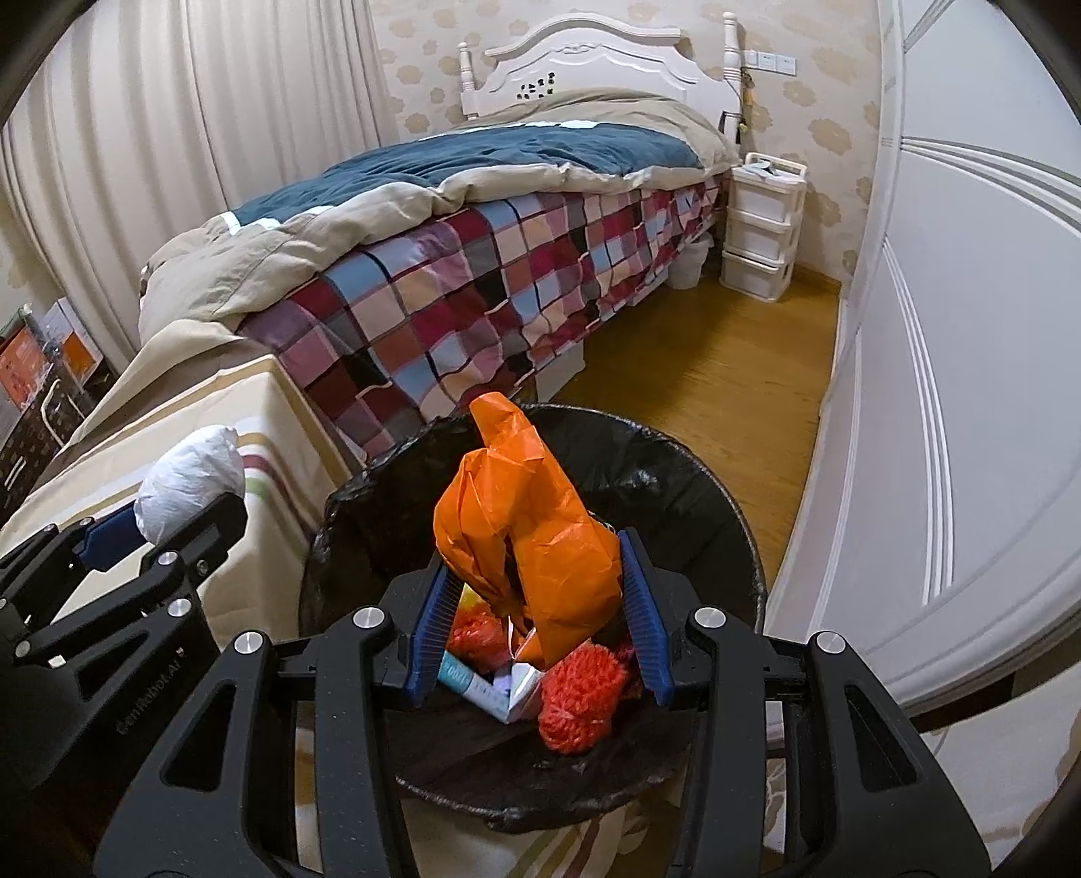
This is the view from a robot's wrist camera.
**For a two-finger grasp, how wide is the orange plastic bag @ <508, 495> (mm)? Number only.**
34

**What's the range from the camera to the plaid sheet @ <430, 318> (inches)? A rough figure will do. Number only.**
22

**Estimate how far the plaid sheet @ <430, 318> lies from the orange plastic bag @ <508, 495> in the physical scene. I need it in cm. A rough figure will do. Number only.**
53

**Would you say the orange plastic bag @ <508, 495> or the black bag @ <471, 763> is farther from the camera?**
black bag

